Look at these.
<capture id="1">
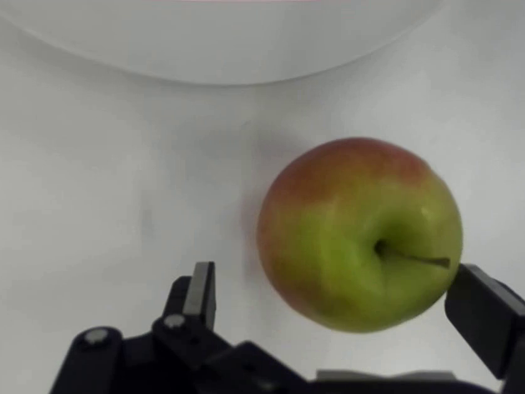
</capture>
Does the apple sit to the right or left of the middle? right
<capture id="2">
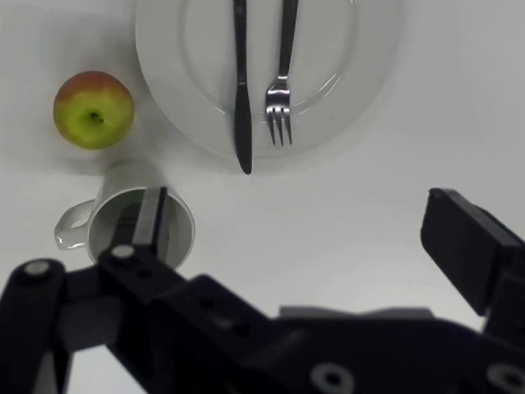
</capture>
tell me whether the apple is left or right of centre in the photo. left
